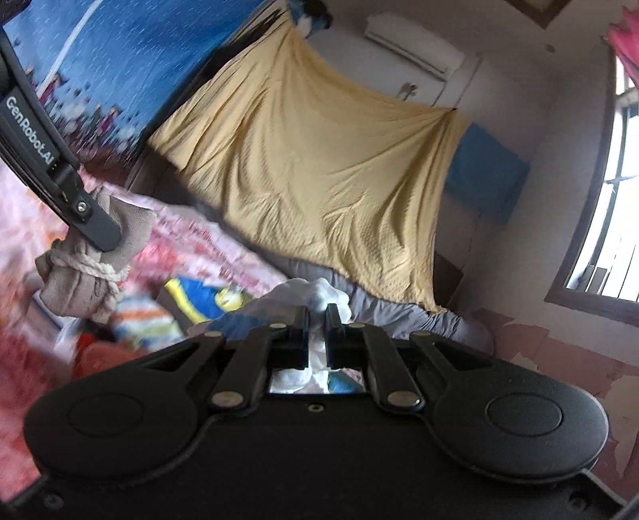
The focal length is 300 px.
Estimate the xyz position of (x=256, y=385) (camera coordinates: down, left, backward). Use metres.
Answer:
(0.029, 0.016, -0.067)

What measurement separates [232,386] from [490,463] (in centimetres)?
5.8

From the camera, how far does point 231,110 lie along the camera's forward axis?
1.23 meters

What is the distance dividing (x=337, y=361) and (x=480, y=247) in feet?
7.25

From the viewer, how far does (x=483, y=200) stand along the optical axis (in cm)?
193.6

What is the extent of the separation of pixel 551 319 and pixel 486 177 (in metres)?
1.22

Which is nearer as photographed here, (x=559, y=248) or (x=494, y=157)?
(x=559, y=248)

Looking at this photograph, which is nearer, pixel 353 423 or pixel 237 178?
pixel 353 423

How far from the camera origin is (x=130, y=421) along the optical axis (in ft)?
0.15

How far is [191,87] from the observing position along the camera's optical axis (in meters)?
1.11

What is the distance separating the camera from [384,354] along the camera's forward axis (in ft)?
0.27

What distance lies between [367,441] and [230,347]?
0.06 meters

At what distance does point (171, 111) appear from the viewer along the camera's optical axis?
110.1 centimetres

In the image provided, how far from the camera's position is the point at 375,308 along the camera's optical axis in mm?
1262

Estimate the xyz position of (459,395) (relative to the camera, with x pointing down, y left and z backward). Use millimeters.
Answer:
(30, -31, -58)

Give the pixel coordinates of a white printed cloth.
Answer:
[319, 294]

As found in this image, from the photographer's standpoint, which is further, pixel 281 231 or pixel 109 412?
pixel 281 231

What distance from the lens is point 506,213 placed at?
1935 millimetres
